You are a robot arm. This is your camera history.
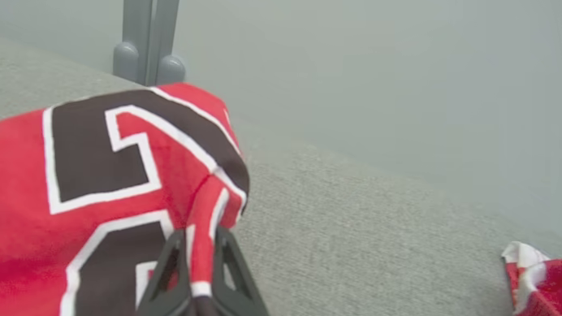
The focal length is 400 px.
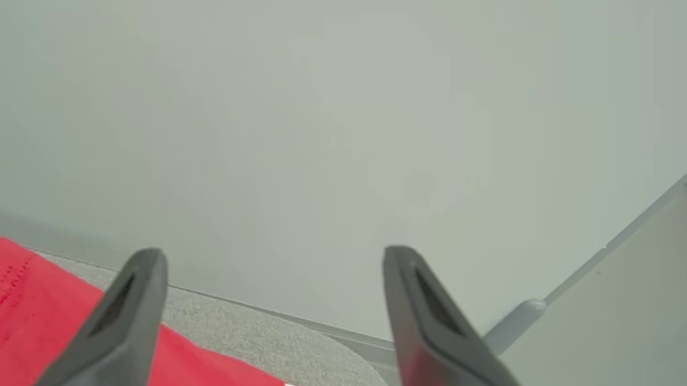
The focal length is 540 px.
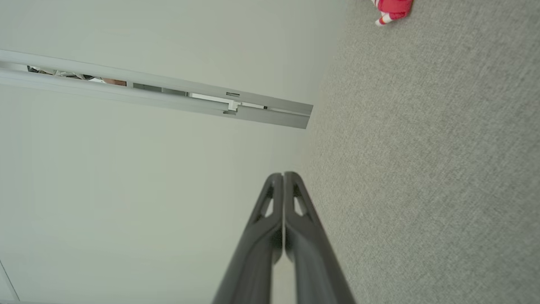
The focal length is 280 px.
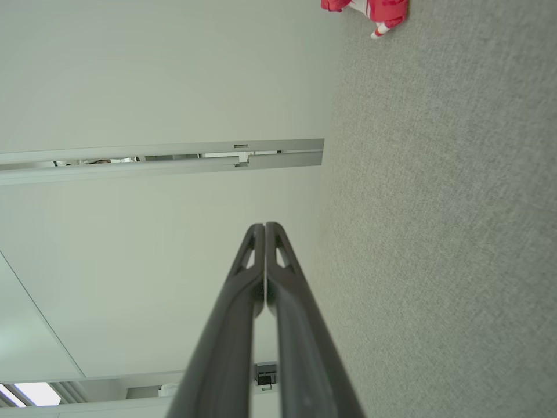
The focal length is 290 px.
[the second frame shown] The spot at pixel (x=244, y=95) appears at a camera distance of 57.3 cm.
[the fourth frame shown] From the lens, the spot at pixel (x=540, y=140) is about 12.5 cm away.
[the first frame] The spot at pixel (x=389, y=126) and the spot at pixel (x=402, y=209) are 36.0 cm apart.
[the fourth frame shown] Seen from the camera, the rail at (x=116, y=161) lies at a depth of 72.8 cm.
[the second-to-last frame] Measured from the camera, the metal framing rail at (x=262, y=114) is 80.3 cm away.
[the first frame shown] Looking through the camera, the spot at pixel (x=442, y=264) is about 24.0 cm away.
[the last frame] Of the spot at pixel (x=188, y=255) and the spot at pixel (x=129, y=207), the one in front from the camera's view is the spot at pixel (x=129, y=207).
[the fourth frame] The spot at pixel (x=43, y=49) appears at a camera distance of 57.7 cm.
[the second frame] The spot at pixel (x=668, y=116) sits 69.8 cm from the camera.
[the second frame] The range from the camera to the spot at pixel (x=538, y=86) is 64.4 cm.
